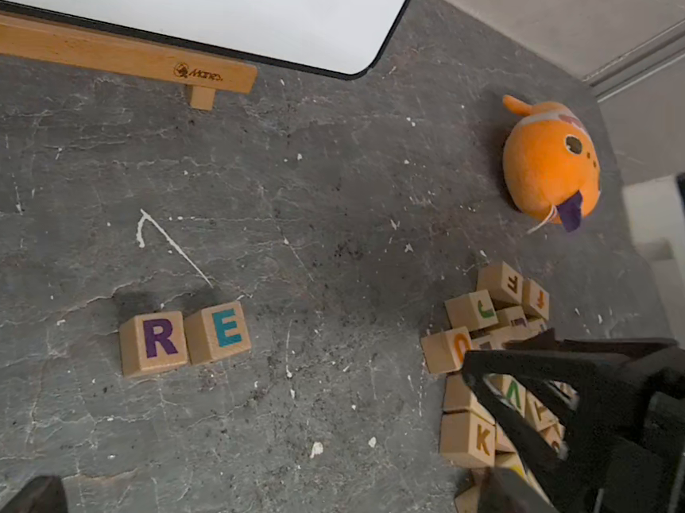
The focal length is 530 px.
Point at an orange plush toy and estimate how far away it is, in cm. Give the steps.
Position in the image: (547, 156)
Endpoints: (551, 102), (551, 221)
Size in pixels = 221 - 102 = 119 px
Actual size ≈ 12.2 cm
Distance from the camera = focal length · actual size / size in pixels = 530 · 12.2 / 119 = 54.3 cm
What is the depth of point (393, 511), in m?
0.383
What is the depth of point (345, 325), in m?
0.417
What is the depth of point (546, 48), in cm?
84.0
